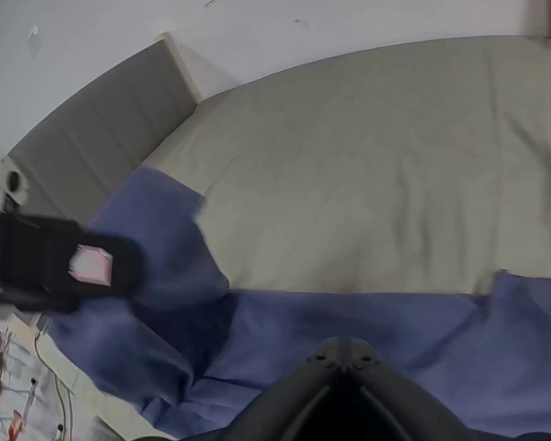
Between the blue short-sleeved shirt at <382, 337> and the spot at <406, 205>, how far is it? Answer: 16.6cm.
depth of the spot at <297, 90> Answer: 77.9cm.
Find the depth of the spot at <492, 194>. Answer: 26.1cm.
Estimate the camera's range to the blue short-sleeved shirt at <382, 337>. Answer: 21.9cm.
